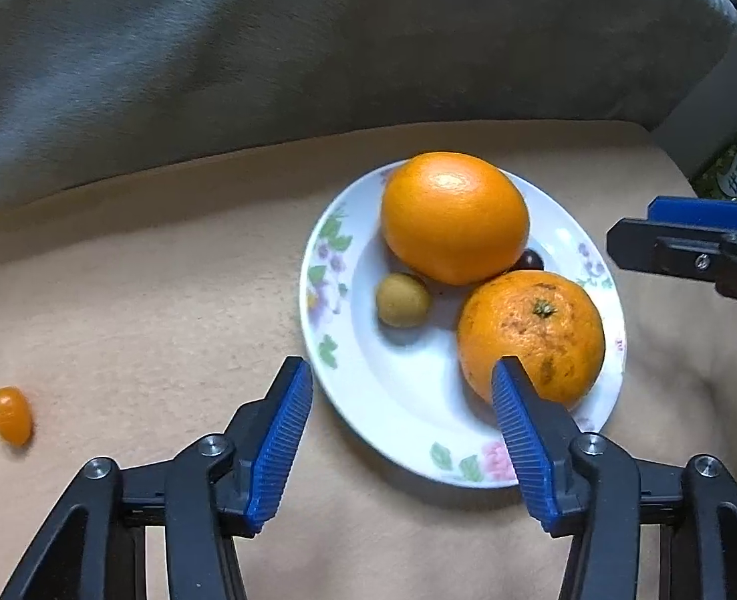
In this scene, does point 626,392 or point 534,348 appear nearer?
point 534,348

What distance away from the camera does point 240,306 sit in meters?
0.192

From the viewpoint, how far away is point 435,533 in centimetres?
16.5

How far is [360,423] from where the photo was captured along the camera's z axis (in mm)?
156

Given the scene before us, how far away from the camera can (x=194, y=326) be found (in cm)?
18.3

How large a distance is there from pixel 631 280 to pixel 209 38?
0.294 metres

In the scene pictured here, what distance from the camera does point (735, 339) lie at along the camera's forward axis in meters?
0.251

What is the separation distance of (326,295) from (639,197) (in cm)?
28.4

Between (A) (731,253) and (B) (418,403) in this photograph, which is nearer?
(A) (731,253)

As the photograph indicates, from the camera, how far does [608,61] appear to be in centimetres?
23.3

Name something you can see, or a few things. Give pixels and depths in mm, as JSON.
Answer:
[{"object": "small yellow-green fruit", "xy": [403, 299], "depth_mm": 184}, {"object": "floral white plate", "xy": [397, 417], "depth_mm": 169}, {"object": "grey blanket", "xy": [276, 15], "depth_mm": 136}, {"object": "stem", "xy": [544, 309], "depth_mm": 157}, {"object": "dark grape", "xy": [534, 257], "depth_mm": 196}]

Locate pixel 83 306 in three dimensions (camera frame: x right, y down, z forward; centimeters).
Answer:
(-14.6, 0.7, 17.3)

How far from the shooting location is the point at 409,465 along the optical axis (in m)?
0.151

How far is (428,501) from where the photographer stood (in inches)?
6.74

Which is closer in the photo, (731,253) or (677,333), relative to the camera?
(731,253)

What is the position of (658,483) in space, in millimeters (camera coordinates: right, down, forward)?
(58, 40, 63)

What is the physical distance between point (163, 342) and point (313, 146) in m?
0.137

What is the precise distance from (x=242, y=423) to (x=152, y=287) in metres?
0.130
